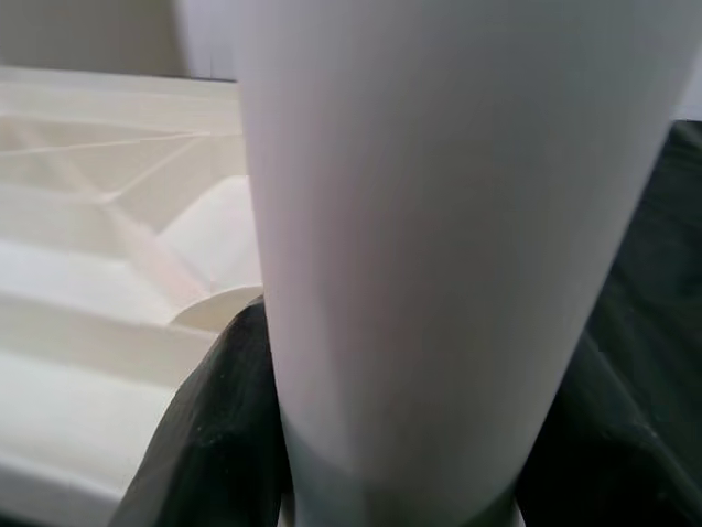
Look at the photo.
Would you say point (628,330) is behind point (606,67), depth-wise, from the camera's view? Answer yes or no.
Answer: Yes.
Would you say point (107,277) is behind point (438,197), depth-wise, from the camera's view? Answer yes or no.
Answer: Yes.
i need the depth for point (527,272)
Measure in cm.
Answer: 5.2 cm.
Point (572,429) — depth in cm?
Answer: 5.6 cm.
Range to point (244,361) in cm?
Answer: 6.3 cm.
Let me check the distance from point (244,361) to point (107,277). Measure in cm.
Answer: 17.4 cm.
